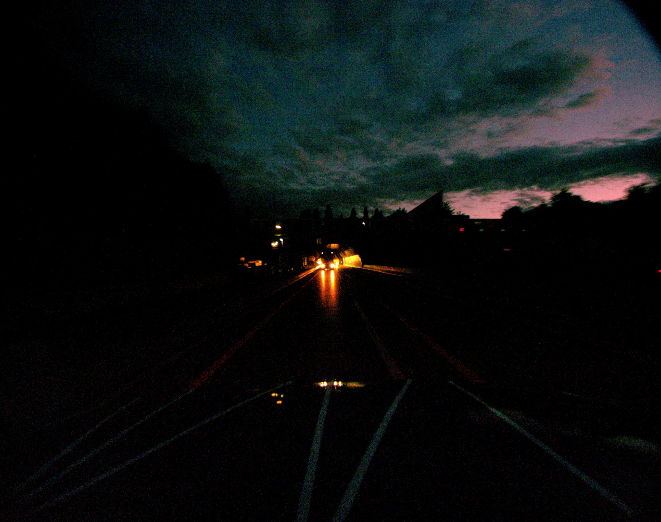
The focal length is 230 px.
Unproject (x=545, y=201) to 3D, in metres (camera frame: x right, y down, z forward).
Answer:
(44.81, -12.96, 48.60)

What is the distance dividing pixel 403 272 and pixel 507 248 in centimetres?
743

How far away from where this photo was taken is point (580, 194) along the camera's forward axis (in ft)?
154

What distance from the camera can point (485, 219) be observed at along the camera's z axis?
40.0 m

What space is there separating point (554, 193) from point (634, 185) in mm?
10457

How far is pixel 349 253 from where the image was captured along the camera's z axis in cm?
6858

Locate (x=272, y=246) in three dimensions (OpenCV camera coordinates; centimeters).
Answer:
(-1205, -350, 4745)

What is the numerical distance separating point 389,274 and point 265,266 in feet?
46.0

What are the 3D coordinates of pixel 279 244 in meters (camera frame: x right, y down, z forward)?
(-10.08, -3.66, 44.97)

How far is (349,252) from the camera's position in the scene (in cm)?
6714

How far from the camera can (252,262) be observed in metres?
20.6

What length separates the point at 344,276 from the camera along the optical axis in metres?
23.9

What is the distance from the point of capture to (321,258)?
149ft

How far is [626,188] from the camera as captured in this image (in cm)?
3617

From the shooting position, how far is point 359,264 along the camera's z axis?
2048 inches
